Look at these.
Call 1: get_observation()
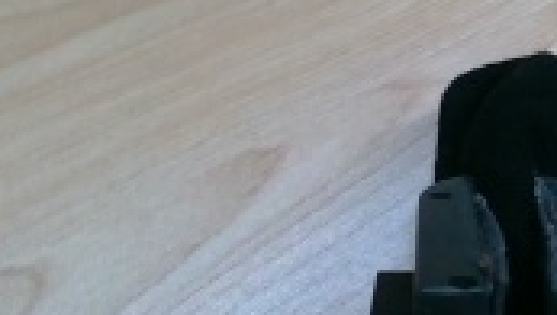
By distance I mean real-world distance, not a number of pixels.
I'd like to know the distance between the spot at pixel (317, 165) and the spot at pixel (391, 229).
0.8in
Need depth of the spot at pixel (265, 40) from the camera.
6.5in
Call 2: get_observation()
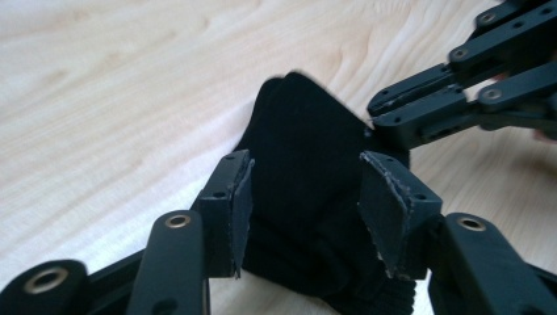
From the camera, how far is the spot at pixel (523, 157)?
7.9in
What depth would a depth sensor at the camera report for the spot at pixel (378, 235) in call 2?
3.4in
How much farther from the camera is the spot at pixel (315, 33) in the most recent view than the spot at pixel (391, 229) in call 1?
4.7in
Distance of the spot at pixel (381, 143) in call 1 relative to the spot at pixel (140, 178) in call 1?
1.9in
